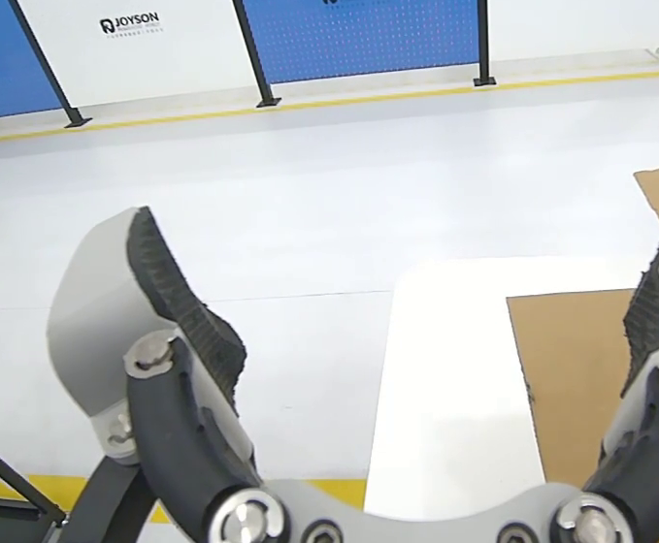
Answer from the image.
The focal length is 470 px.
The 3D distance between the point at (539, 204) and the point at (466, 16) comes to 1.5 m.
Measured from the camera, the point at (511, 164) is 2.0 m away.
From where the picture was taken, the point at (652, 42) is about 2.3 m away.
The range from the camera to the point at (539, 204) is 1.7 m.
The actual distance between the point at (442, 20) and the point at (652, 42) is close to 1.3 m.
